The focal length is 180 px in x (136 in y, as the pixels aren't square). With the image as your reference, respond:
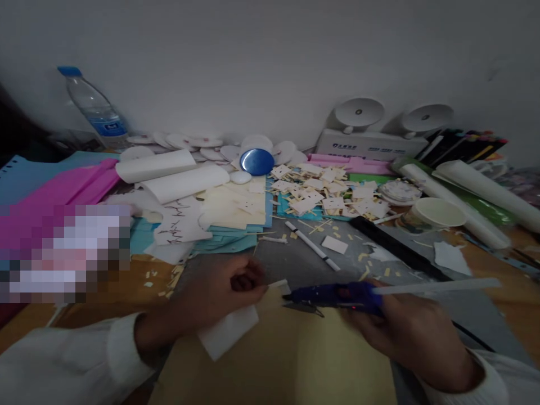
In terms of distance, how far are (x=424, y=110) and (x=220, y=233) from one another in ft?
1.634

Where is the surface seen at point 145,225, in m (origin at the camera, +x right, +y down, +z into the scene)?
(-0.224, 0.055, 0.314)

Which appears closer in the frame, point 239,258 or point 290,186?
point 239,258

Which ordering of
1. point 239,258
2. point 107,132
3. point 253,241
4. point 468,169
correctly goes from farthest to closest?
point 107,132
point 468,169
point 253,241
point 239,258

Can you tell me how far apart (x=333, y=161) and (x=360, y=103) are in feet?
0.528

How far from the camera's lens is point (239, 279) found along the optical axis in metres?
0.251

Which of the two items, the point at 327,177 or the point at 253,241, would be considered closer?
the point at 253,241

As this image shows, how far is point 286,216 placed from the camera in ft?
1.153

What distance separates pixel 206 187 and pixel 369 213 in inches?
13.50

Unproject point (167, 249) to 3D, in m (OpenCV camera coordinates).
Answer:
(-0.166, 0.101, 0.283)

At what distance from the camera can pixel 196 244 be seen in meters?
0.288

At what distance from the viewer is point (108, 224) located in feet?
0.886

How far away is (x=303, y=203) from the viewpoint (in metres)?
0.354

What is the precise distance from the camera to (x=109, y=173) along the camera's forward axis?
14.74 inches

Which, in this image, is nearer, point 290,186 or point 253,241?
point 253,241

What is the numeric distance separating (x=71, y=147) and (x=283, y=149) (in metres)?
0.570

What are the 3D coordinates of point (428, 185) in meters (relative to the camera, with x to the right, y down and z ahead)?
(0.324, -0.046, 0.377)

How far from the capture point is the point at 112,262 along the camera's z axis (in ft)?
0.904

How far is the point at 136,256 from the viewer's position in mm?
277

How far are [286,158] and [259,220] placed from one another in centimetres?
21.8

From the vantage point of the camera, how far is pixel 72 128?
1.534ft

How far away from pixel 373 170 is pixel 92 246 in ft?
1.967

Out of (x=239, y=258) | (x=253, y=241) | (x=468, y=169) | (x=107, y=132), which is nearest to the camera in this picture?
(x=239, y=258)
